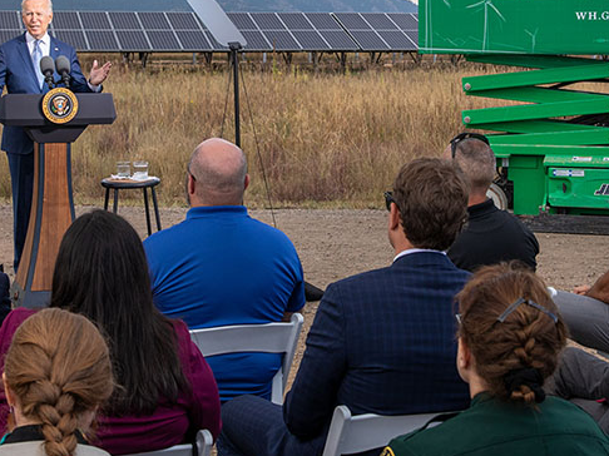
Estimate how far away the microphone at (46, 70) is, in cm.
598.0
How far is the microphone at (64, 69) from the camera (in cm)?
604.7
